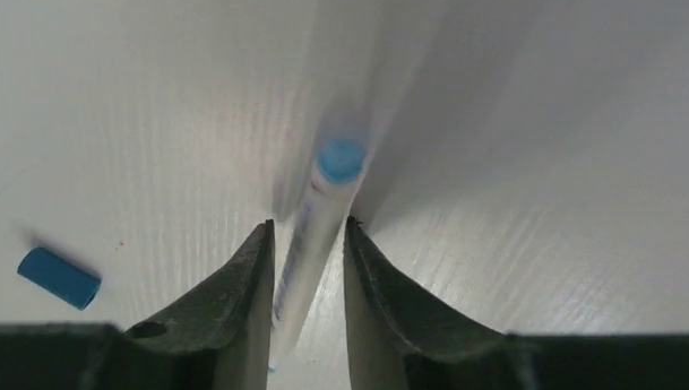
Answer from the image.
Q: Next: the surface at (x=265, y=110) or the surface at (x=405, y=1), which is closer to the camera?
A: The surface at (x=405, y=1).
Q: Next: the surface at (x=105, y=312) or the surface at (x=333, y=225), which is closer to the camera?
A: The surface at (x=333, y=225).
Q: Next: the surface at (x=522, y=111) or the surface at (x=41, y=358), which is closer to the camera?
A: The surface at (x=41, y=358).
Q: How far is it from the surface at (x=405, y=1) over to the surface at (x=41, y=358)? Round it.
A: 10 cm.
Q: what is distance of the surface at (x=57, y=215) to the camera
Round it.
A: 18 cm.
Q: I'm wondering how far the surface at (x=265, y=110) is from the surface at (x=57, y=215). Round it.
A: 10 cm.
Q: Using depth, how far is the surface at (x=105, y=312) from the surface at (x=333, y=225)? Round it.
A: 12 cm.
